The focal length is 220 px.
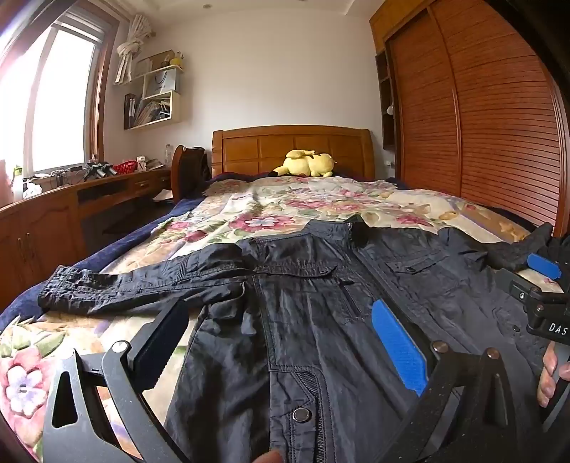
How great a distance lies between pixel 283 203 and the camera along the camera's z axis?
965 mm

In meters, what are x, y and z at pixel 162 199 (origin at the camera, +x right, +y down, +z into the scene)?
(-0.830, -0.284, 1.380)

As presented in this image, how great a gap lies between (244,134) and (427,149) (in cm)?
144.9

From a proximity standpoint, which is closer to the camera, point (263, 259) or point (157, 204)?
point (263, 259)

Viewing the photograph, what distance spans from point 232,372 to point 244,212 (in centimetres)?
66.1

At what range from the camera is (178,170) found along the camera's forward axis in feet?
3.67

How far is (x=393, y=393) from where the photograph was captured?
142 mm

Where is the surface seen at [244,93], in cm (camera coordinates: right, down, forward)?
(-32.3, -132.0, 167.4)

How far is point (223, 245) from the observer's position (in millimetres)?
410

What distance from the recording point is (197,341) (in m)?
0.22

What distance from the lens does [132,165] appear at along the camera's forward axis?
4.609 ft

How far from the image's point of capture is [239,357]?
20.4 cm

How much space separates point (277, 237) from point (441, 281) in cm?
36.6

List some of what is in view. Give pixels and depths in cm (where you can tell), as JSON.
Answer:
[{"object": "wooden headboard", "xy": [292, 146]}, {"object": "floral bedspread", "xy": [271, 210], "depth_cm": 83.8}, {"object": "slatted wardrobe", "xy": [481, 125]}, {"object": "wooden desk", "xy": [71, 199]}, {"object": "dark zip-front jacket", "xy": [314, 306], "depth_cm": 29.0}, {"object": "yellow plush toy", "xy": [308, 164], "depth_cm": 155.8}]

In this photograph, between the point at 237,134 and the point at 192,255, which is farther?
the point at 237,134

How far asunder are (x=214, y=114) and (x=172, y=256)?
176.2cm

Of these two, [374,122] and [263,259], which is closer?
[263,259]

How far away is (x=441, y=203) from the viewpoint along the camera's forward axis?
727mm
